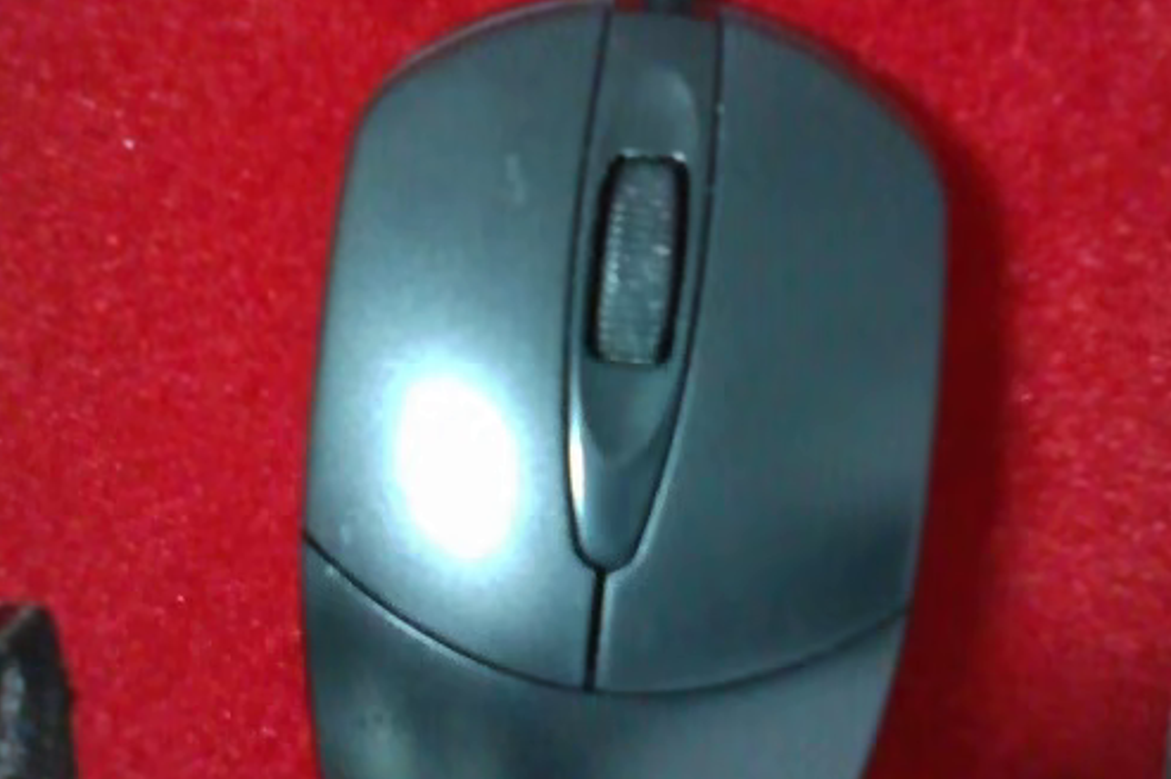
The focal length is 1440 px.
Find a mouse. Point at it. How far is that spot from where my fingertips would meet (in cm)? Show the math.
Where the fingertips would meet: pixel (607, 686), depth ≈ 12.0 cm
Mouse: pixel (633, 314), depth ≈ 12.9 cm
Forward = object depth − fingertip depth = 12.9 − 12.0 = 0.9 cm
Right of the fingertips ≈ 0.2 cm
Down from the fingertips ≈ -3.1 cm
Distance = √(forward² + right² + down²) = √(0.9² + 0.2² + (-3.1)²) = 3.2 cm
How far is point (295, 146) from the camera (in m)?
0.16
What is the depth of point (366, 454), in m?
0.13
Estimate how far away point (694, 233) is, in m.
0.13
